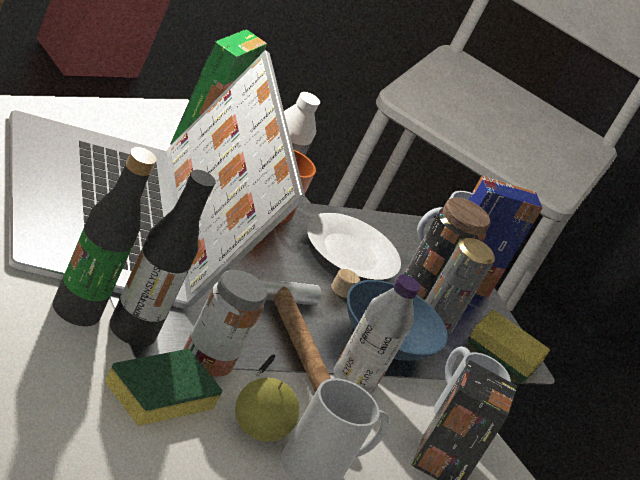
### Tell me how far into the scene the sponge located at column 163, row 386 sits, measured from the camera. Use a full sentence.
The sponge located at column 163, row 386 has a depth from the camera of 1.81 m.

### Quick check: how far is the mug located at column 333, row 432 from the sponge located at column 163, row 386? Use a full sentence.
The real-world distance between the mug located at column 333, row 432 and the sponge located at column 163, row 386 is approximately 0.20 m.

### Q: distance between the spot at pixel column 157, row 205 and the bottle located at column 162, row 266? Use a full sentence.
The bottle located at column 162, row 266 lies at a distance from the spot at pixel column 157, row 205 of about 0.31 m.

### What's the depth to the bottle located at column 162, row 266? Use a full sentence.
The distance from the camera to the bottle located at column 162, row 266 is 1.83 m.

### Estimate how far from the lens the mug located at column 333, row 432 is. Use a full sentence.
The camera sees the mug located at column 333, row 432 at a depth of 1.78 m.

### Camera-to-spot at pixel column 501, row 226 range? Use a full sentence.
In this image, the depth of the spot at pixel column 501, row 226 is roughly 2.24 m.

